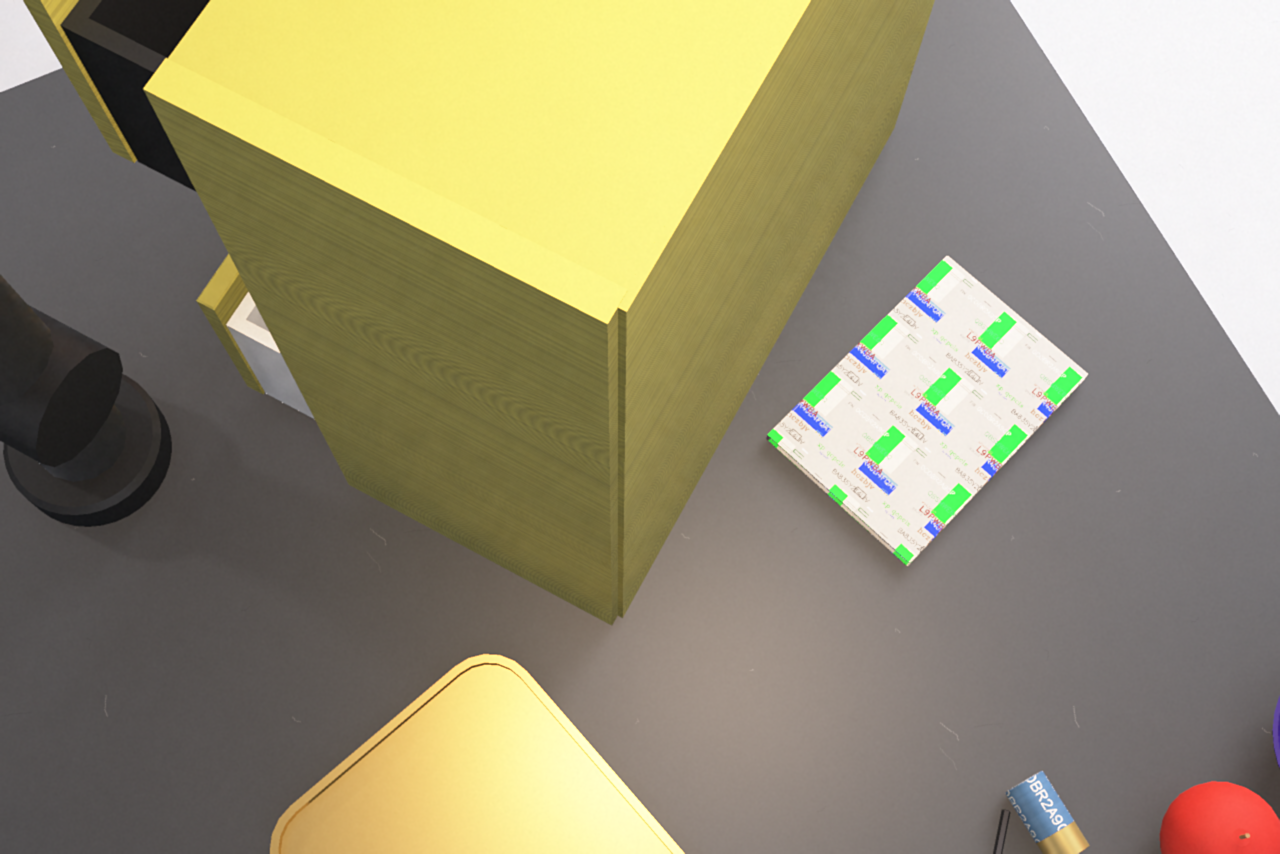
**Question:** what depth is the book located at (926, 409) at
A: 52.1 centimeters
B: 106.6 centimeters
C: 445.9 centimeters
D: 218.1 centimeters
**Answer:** B: 106.6 centimeters

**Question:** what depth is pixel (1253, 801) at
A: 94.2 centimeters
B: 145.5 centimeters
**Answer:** A: 94.2 centimeters

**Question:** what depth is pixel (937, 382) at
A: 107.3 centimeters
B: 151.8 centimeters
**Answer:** A: 107.3 centimeters

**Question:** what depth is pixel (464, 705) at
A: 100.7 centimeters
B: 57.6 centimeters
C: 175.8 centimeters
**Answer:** A: 100.7 centimeters

